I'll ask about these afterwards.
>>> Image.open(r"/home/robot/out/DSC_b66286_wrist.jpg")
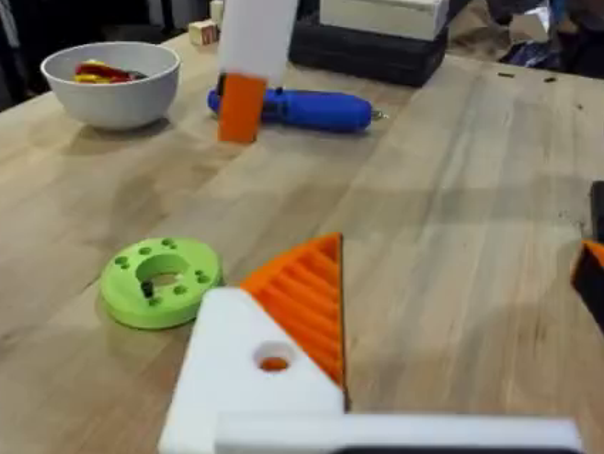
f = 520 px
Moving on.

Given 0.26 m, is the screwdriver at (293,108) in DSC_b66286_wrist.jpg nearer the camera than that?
No.
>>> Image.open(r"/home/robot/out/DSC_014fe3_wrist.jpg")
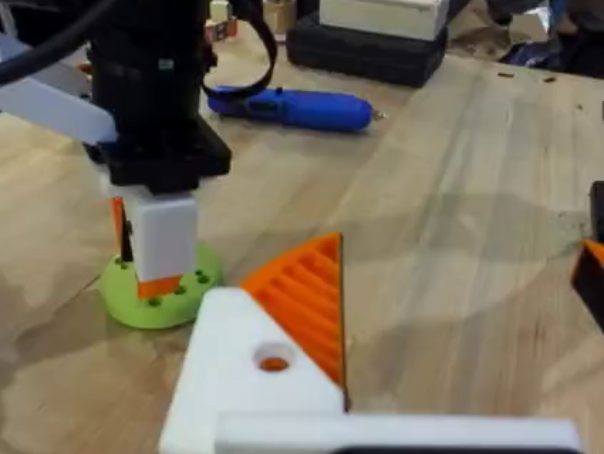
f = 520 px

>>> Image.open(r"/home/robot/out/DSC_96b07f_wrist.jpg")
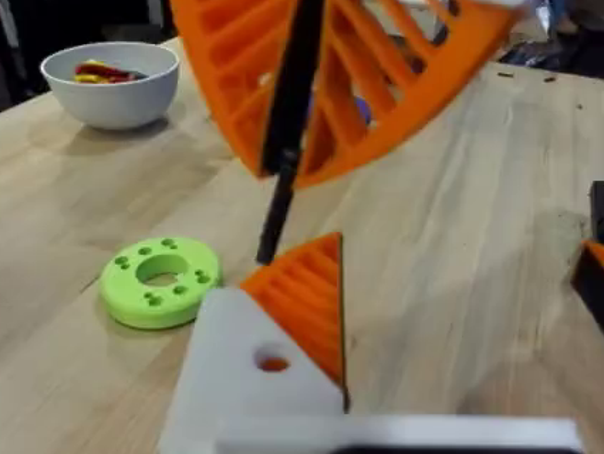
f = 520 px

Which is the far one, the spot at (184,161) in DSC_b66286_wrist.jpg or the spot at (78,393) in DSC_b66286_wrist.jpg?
The spot at (184,161) in DSC_b66286_wrist.jpg.
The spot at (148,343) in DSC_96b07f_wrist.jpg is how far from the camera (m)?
Around 0.370 m.
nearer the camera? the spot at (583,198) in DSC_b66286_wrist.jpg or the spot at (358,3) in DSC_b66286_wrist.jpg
The spot at (583,198) in DSC_b66286_wrist.jpg.
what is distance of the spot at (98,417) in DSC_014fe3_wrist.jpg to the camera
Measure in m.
Around 0.322 m.
